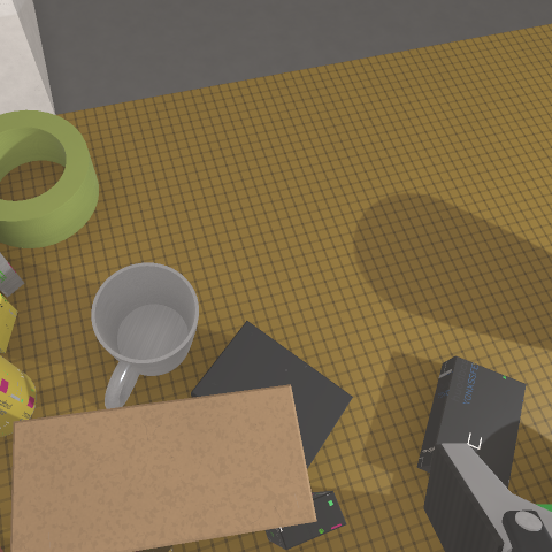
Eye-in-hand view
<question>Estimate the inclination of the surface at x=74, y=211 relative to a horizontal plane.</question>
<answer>Approximately 90 deg.</answer>
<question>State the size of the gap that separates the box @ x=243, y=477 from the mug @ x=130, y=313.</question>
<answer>Approximately 3.5 cm.</answer>
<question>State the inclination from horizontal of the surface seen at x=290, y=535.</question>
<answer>Approximately 1 deg.</answer>
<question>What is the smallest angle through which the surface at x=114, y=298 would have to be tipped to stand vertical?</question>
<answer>Approximately 5 deg.</answer>
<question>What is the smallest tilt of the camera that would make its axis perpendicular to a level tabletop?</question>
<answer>Approximately 25 deg.</answer>
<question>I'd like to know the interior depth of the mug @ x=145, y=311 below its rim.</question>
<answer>Approximately 6.4 cm.</answer>
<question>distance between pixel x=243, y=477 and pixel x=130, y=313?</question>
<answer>Approximately 28.7 cm.</answer>
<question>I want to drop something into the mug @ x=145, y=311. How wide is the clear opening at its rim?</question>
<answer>Approximately 7.1 cm.</answer>
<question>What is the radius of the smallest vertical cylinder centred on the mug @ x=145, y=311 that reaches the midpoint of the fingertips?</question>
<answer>Approximately 12.7 cm.</answer>
